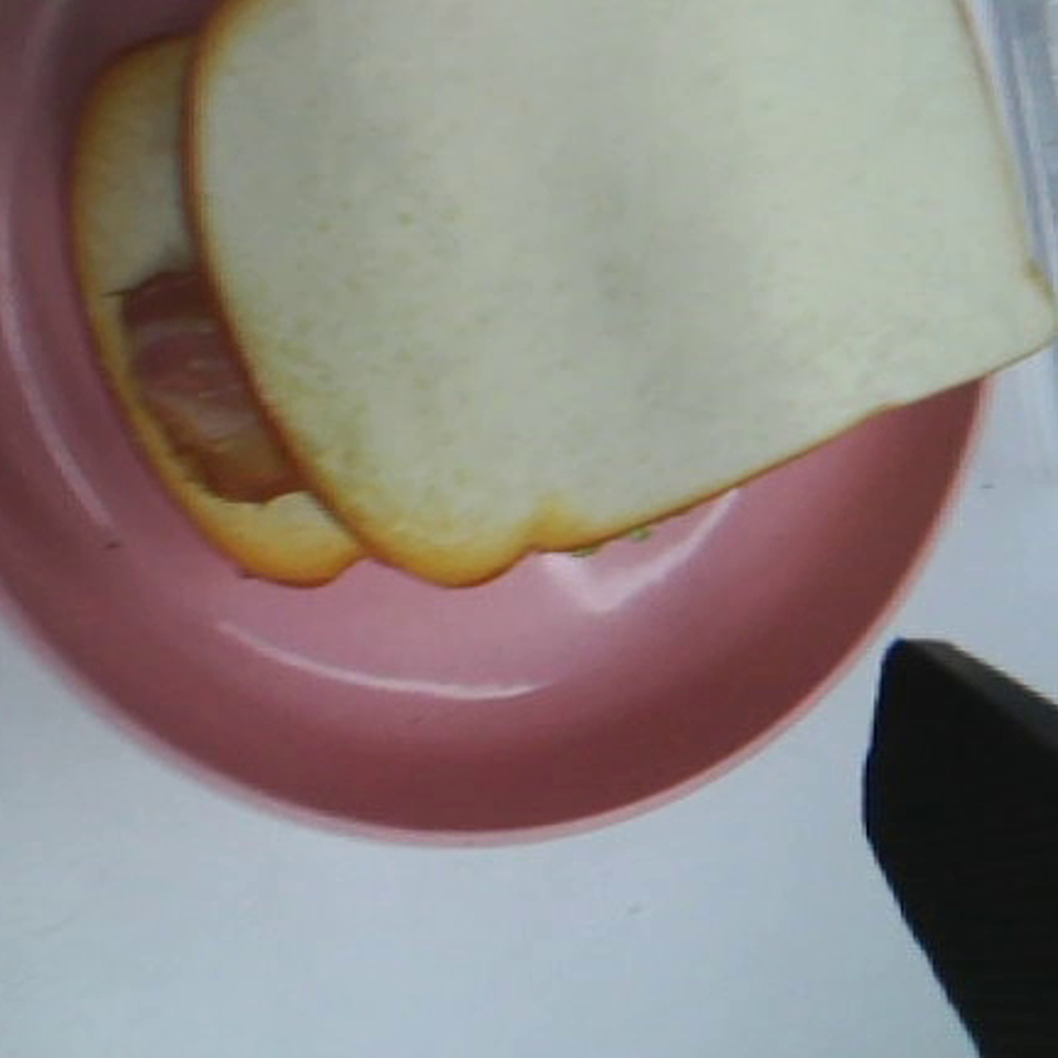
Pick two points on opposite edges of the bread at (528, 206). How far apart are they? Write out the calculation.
True size ~ 12.4 cm
Edge pixels: (225, 308), (975, 58)
Size in the image = sqrt((975 - 225)**2 + (308 - 58)**2) = 791 px
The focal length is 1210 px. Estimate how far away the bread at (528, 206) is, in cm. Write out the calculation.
Distance = focal length * true size / size in the image = 1210 * 12.4 / 791 = 19.0 cm
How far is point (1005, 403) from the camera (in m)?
0.280
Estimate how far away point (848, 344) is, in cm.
19.4
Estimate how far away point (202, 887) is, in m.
0.240
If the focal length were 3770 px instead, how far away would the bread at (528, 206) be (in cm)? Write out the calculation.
Distance = focal length * true size / size in the image = 3770 * 12.4 / 791 = 59.1 cm
